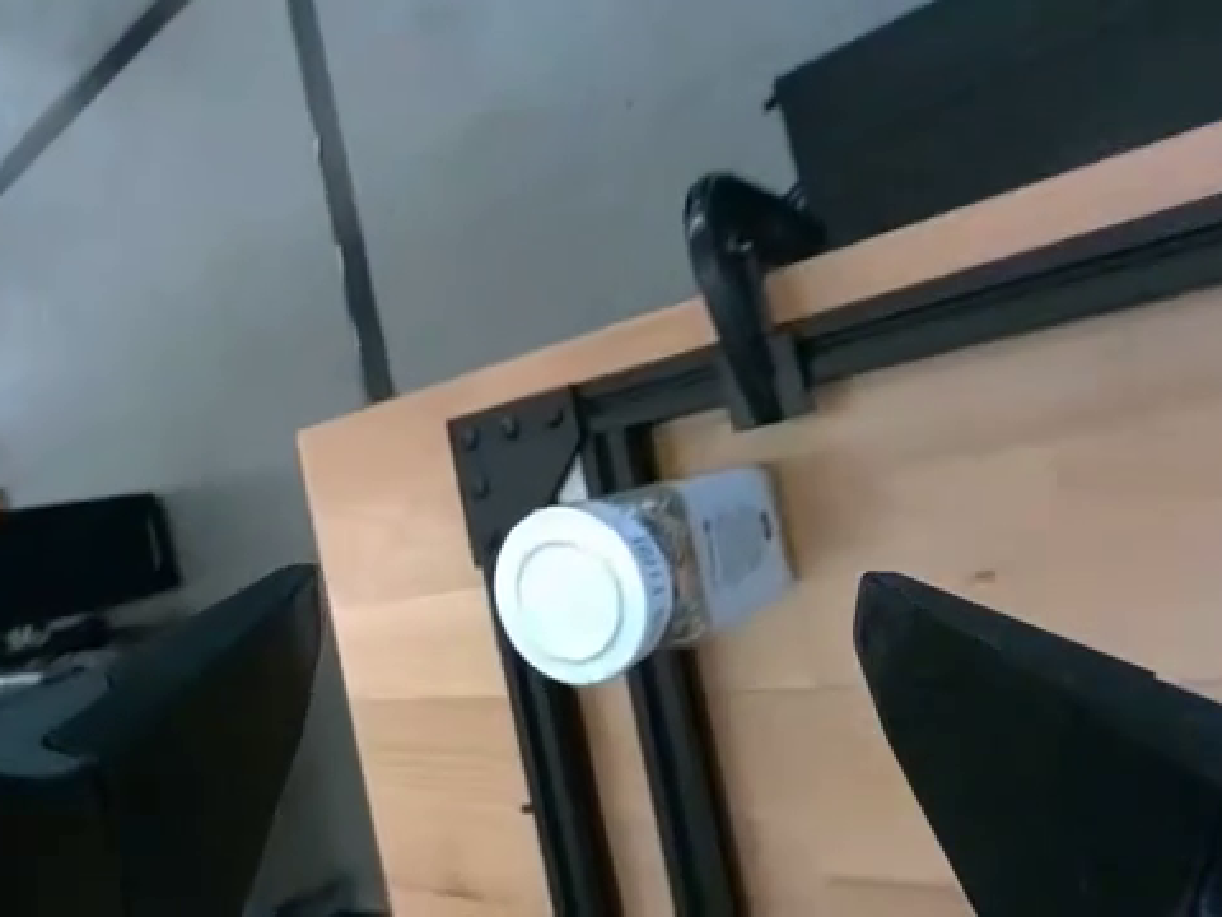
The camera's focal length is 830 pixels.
Prompt: Can the hand, opened 0.03 m, get around the white round lid?
A) Yes
B) No
Response: B

Prompt: Could a parallel gripper set to 0.07 m close around the white-lidded spice jar?
A) No
B) Yes
Response: B

Prompt: Tell me the distance from the viewpoint to the white round lid.
A) 0.097 m
B) 0.047 m
C) 0.200 m
Response: C

Prompt: Say how far the white-lidded spice jar at pixel x=635, y=571 is from the white round lid at pixel x=579, y=576.
A) 0.027 m
B) 0.052 m
C) 0.014 m
Response: C

